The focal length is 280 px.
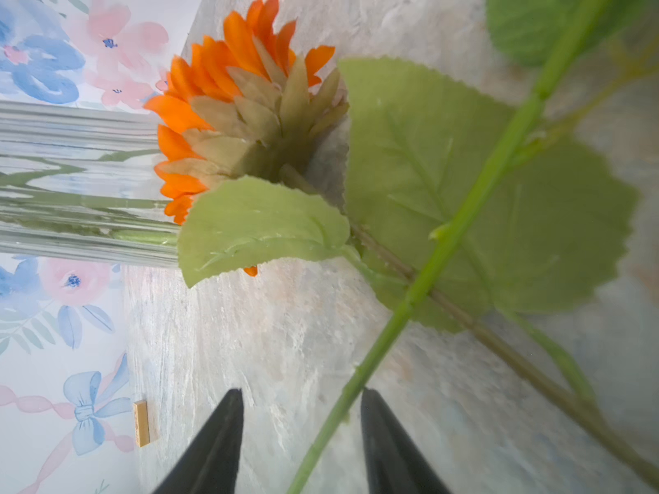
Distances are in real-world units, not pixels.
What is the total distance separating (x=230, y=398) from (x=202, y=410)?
0.812 ft

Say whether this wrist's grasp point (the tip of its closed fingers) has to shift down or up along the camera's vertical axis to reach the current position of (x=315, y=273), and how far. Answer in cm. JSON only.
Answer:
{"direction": "up", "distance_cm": 3.7}

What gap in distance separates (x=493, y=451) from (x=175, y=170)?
151mm

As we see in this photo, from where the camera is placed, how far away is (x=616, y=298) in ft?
0.252

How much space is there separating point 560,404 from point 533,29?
0.325 ft

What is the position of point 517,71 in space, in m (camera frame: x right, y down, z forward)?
(0.055, -0.048, 0.088)

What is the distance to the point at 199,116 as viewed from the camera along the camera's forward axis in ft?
0.342

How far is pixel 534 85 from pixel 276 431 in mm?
207

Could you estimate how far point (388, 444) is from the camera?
0.070 metres

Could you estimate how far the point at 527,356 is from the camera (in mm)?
90

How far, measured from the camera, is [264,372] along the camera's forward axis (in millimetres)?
191

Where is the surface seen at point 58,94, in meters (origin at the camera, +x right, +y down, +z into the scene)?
(-0.355, -0.186, 0.330)

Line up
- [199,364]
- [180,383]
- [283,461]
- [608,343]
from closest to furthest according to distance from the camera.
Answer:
[608,343], [283,461], [199,364], [180,383]

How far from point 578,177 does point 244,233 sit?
102 mm

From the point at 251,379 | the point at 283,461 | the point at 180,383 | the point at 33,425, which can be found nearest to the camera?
the point at 283,461

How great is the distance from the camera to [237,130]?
108mm

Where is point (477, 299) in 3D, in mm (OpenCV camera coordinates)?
(48, 16, 96)

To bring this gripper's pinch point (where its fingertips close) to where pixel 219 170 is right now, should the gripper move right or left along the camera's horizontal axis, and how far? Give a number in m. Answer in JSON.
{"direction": "left", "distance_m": 0.037}

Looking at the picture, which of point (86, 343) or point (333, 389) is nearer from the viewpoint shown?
point (333, 389)

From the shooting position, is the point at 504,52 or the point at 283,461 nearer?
the point at 504,52

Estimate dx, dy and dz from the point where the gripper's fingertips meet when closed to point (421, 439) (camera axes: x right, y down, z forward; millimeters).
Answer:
(44, 20, 18)

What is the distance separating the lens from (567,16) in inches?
3.10

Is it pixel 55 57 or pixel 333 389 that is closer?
pixel 333 389

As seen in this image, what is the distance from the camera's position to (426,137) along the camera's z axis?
0.097m

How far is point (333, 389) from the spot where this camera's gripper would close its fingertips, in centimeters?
5.5

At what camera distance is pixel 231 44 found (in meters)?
0.109

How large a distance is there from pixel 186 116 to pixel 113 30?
30.7 cm
